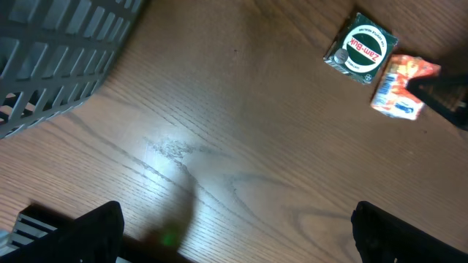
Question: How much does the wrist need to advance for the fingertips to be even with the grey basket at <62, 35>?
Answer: Approximately 10.4 cm

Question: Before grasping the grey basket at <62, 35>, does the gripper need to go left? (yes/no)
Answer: Yes

